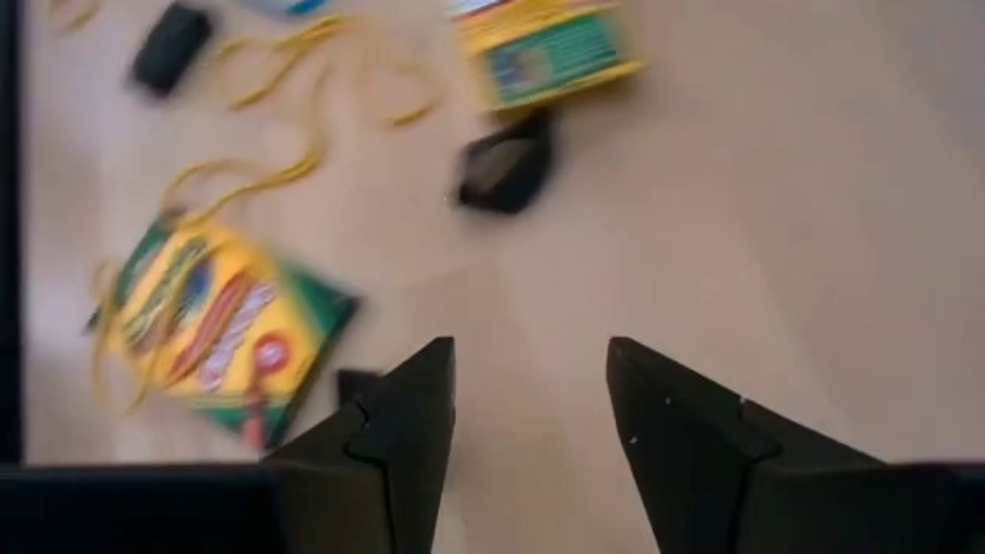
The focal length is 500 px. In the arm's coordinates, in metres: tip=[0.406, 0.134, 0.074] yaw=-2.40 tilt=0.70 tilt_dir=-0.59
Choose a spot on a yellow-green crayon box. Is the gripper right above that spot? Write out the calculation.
Yellow-green crayon box: pixel (545, 46)
Where the gripper would land: (562, 393)
Error right in the picture ~ -0.001 m
Error up in the picture ~ 0.156 m
Picture right, in the arm's axes = (cos(yaw), sin(yaw)) = (cos(-2.40), sin(-2.40)) = (-0.737, -0.675)
Picture up, in the arm's axes = (-sin(yaw), cos(yaw)) = (0.675, -0.737)
Move = error right * picture right + error up * picture up = -0.001 * (-0.737, -0.675) + 0.156 * (0.675, -0.737) = (0.106, -0.114) m
Target = tip + move = (0.406, 0.134) + (0.106, -0.114) = (0.512, 0.020) m
Length of the move = sqrt(0.106**2 + (-0.114)**2) = 0.156 m
Lined up (within 0.02 m)? 0.156 >= 0.02, so no
